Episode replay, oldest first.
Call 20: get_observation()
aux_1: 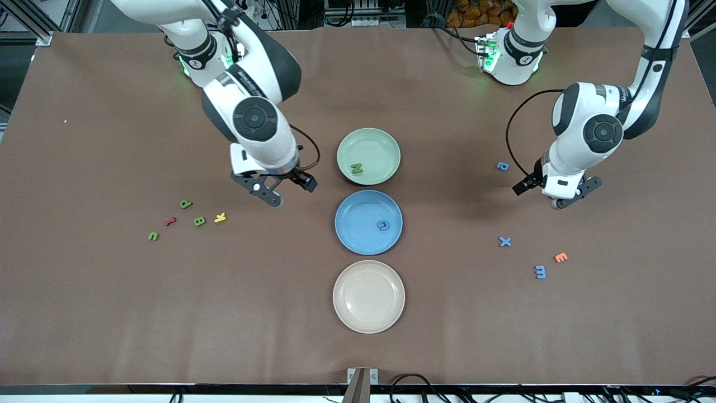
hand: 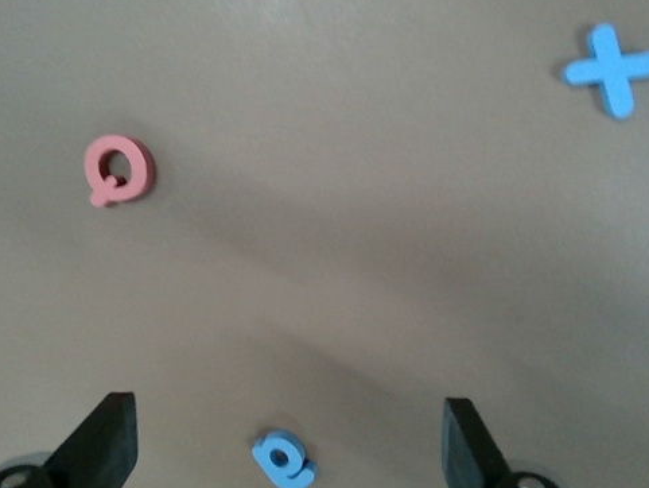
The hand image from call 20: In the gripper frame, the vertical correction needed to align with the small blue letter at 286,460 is 7.5 centimetres down.
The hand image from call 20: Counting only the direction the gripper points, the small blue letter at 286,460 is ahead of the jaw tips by 11.0 centimetres.
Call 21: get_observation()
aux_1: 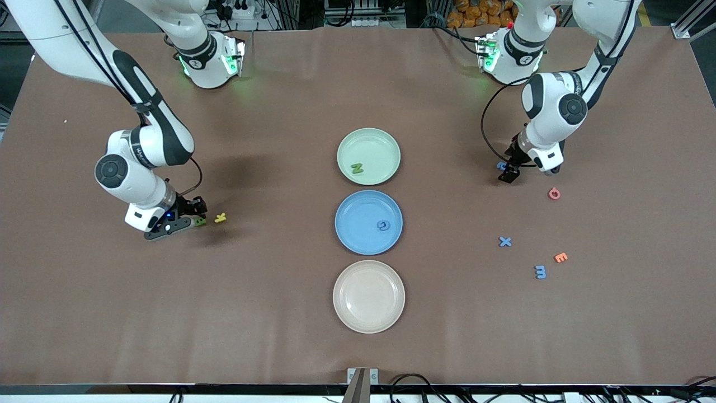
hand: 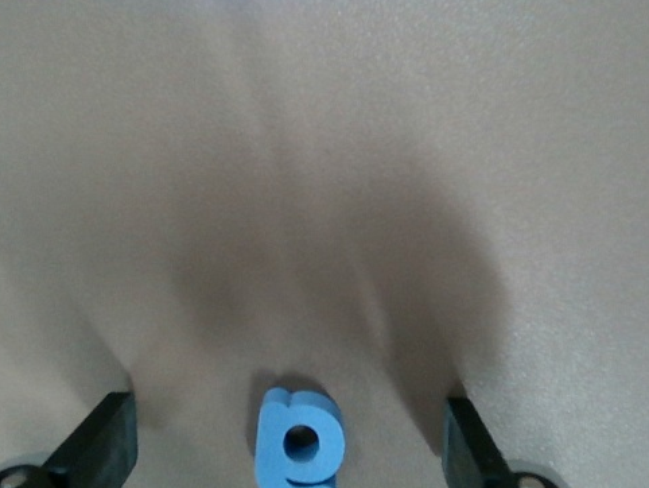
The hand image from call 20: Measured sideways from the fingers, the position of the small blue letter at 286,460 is 1.0 centimetres to the left.
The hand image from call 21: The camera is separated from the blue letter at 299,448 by 14.5 centimetres.
